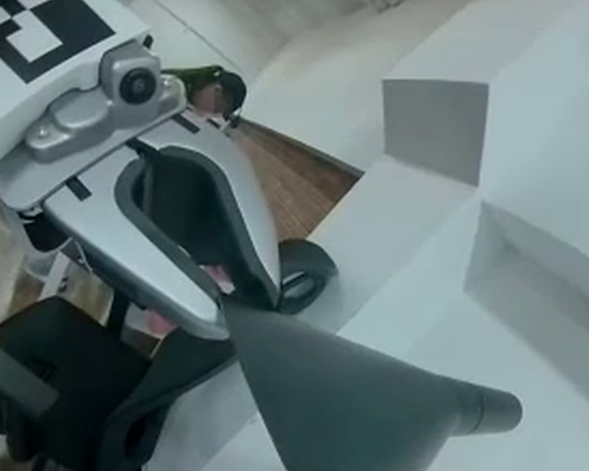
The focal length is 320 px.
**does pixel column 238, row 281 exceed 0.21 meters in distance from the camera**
no

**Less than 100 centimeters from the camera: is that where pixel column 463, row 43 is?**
yes

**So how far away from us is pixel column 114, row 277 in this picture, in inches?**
5.3

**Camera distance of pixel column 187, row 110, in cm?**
18.0

